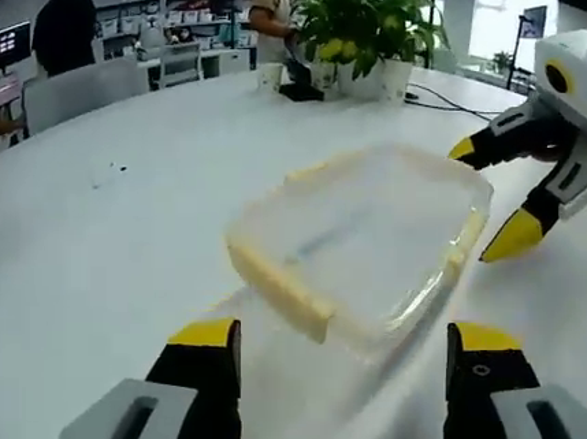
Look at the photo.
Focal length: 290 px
[request] Estimate depth: the point at (442, 274). Answer in cm.
[reply] 13.0 cm
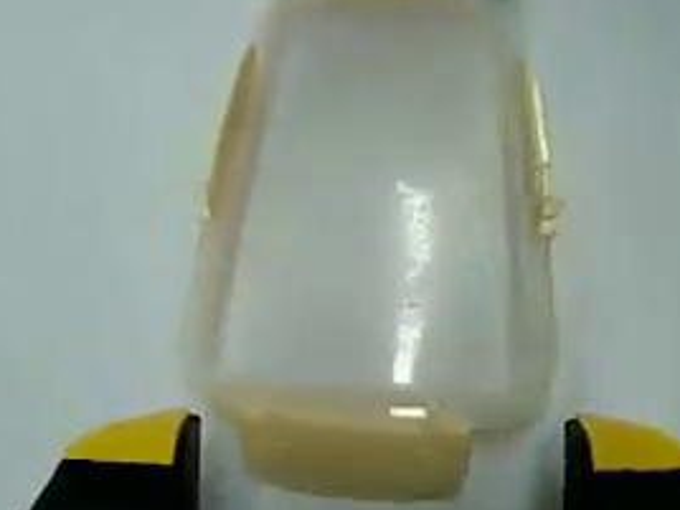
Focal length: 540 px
[request] Estimate depth: the point at (653, 305). Answer in cm.
[reply] 15.3 cm
